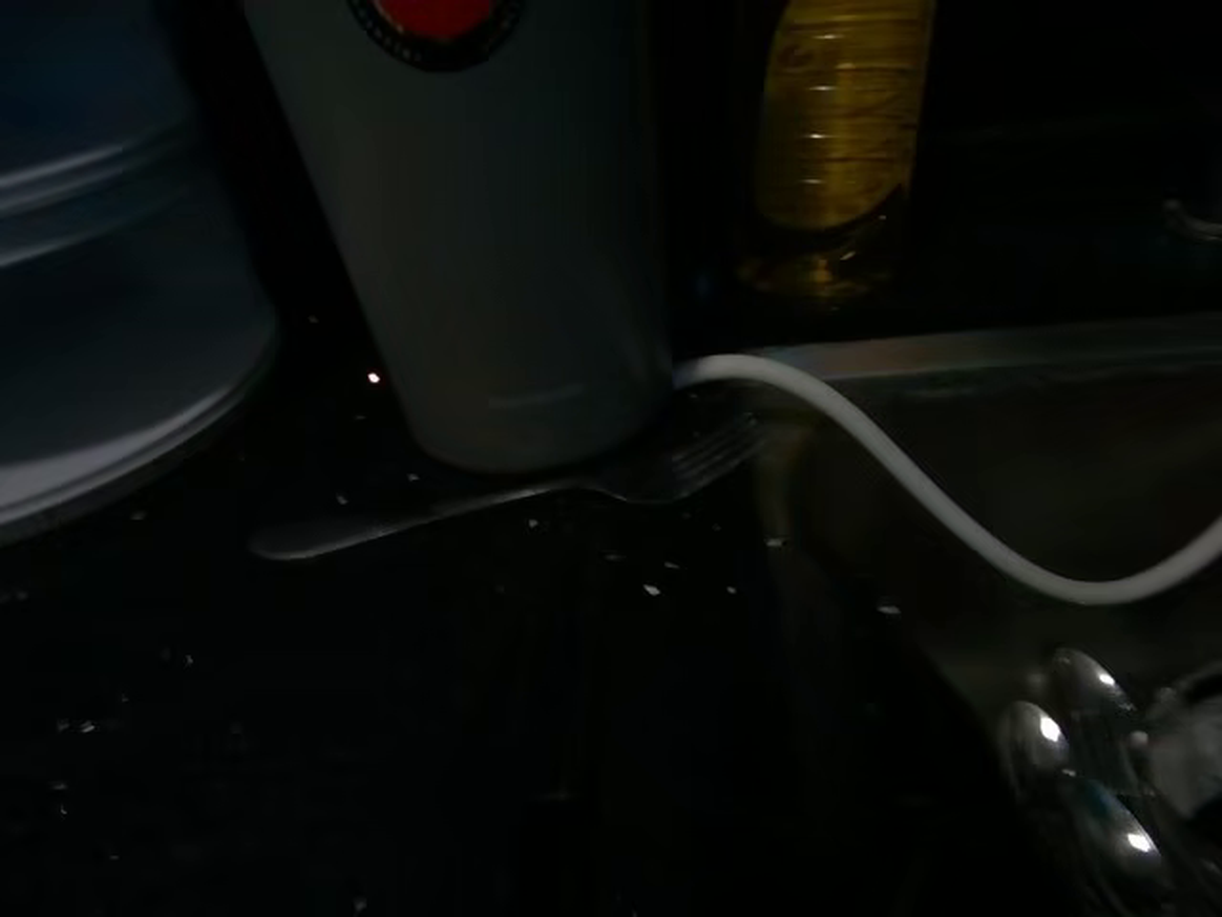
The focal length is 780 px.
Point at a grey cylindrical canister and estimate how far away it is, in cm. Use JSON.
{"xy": [489, 195], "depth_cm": 21.7}
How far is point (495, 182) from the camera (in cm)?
21.5
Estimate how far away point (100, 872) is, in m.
0.170
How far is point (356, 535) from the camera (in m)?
0.260
